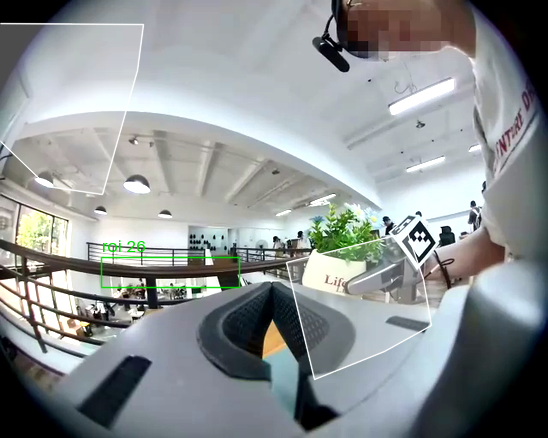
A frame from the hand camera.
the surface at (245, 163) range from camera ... 3.83 metres
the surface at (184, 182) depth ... 4.37 metres
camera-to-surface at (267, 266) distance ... 1.02 metres
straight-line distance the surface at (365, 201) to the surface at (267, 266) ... 3.42 metres
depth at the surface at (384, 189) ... 3.92 metres
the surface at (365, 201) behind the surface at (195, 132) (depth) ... 2.13 metres
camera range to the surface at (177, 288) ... 4.56 metres
